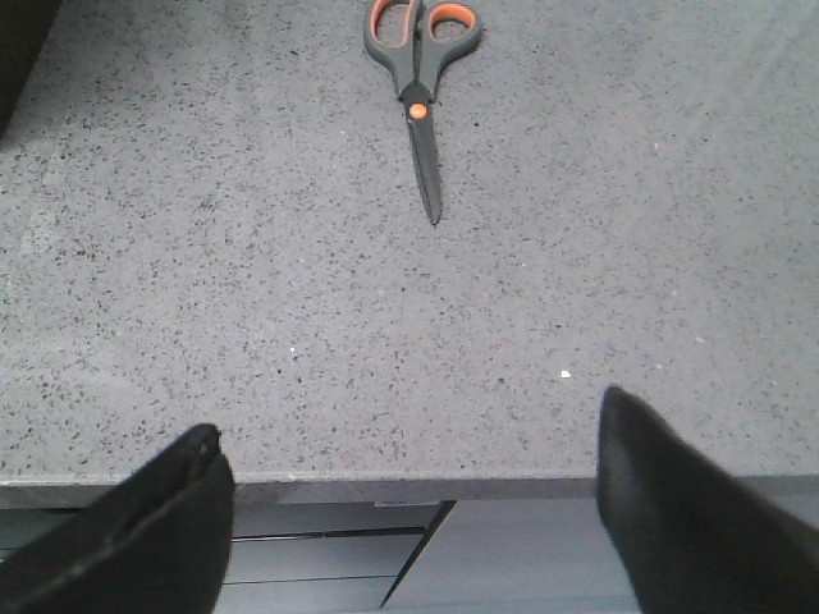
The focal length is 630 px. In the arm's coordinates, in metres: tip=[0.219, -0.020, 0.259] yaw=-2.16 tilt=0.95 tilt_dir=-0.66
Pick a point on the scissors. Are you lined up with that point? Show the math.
Scissors: pixel (416, 63)
Going straight down, the gripper lands at: (385, 596)
Gap right in the image ≈ 0.017 m
Gap up in the image ≈ 0.308 m
Image right, in the arm's axes = (cos(yaw), sin(yaw)) = (cos(-2.16), sin(-2.16)) = (-0.556, -0.831)
Image up, in the arm's axes = (-sin(yaw), cos(yaw)) = (0.831, -0.556)
Move = gap right × image right + gap up × image up = 0.017 × (-0.556, -0.831) + 0.308 × (0.831, -0.556) = (0.246, -0.185) m
Goal = tip + move = (0.219, -0.020) + (0.246, -0.185) = (0.465, -0.205) m
Distance to move = √(0.246² + (-0.185)²) = 0.308 m
Lined up (within 0.02 m)? 0.308 ≥ 0.02, so no
